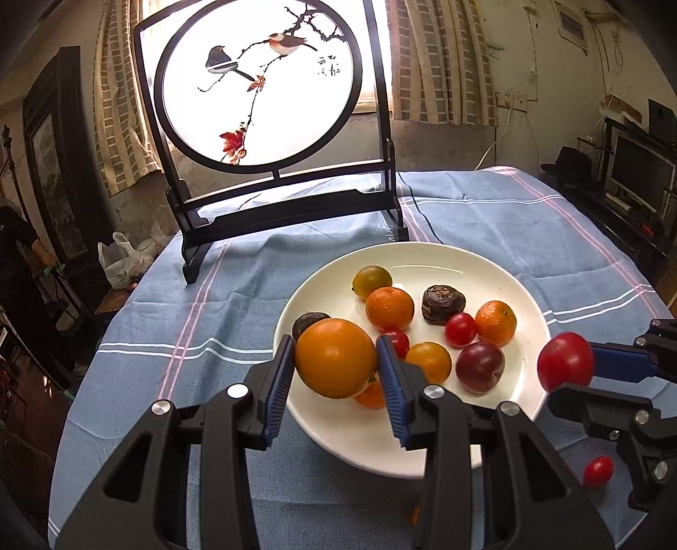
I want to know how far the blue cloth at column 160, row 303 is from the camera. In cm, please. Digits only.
32.7
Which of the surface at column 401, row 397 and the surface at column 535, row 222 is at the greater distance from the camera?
surface at column 535, row 222
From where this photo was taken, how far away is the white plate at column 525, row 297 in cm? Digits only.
21.2
